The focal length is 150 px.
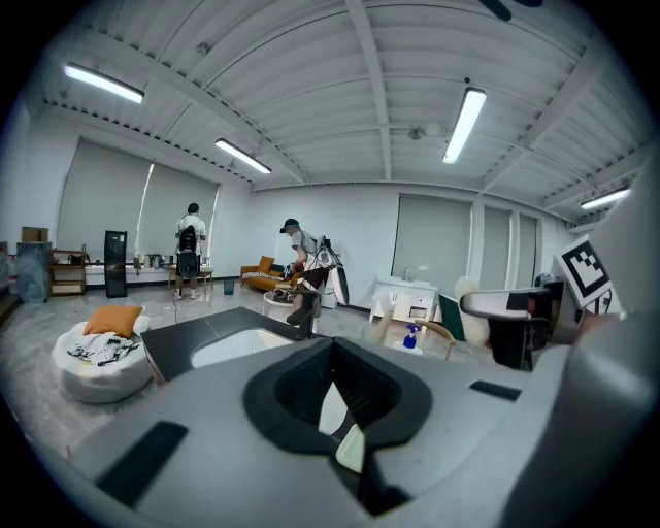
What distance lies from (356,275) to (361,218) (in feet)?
3.94

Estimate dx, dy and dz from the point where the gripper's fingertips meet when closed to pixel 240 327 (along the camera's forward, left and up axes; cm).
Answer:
(41.5, 35.3, -19.8)

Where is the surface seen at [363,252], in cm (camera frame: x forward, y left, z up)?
(309.1, -67.9, 21.1)

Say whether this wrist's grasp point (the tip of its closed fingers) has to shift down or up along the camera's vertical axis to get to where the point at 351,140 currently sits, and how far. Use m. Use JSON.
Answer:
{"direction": "up", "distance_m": 1.924}

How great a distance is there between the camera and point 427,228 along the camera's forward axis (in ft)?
9.03

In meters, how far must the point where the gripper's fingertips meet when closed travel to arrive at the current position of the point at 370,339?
0.37

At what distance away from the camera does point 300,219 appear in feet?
11.64

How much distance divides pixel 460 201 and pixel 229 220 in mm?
5465

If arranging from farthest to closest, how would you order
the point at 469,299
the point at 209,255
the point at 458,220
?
the point at 209,255, the point at 458,220, the point at 469,299

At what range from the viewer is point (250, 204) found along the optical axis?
408.7 cm

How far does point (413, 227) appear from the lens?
9.322ft

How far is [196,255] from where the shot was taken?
209.8 cm

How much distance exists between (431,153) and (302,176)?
258.2 centimetres

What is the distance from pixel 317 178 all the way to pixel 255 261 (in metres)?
2.64

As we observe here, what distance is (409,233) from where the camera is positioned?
2.86 meters

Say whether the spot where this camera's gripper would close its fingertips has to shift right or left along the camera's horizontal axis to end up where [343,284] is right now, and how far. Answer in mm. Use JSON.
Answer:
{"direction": "right", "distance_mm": 134}

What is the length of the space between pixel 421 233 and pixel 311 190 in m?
2.61

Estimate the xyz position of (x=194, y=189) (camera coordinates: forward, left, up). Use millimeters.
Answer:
(2681, 3112, 1687)

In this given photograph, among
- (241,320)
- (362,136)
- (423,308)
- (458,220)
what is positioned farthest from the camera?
(458,220)

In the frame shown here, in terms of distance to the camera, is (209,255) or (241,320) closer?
(241,320)

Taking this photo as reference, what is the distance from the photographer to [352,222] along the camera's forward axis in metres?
3.17

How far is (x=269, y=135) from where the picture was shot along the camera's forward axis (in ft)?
6.53

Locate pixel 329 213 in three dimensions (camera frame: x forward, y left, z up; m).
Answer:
(3.325, 0.012, 1.073)

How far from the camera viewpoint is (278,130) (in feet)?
6.17

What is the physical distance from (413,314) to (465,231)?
2.02 metres

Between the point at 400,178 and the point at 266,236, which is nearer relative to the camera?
the point at 400,178

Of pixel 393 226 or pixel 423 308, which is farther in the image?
pixel 393 226
